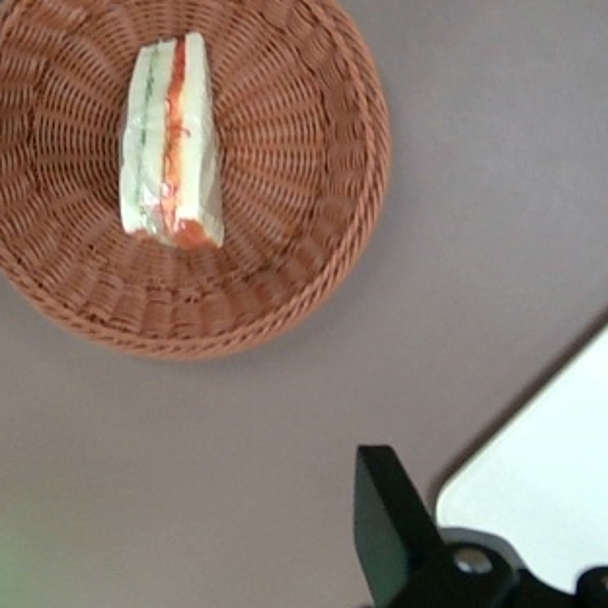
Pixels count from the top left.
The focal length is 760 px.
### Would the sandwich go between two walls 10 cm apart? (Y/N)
Y.

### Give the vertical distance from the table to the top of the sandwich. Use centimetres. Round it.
13

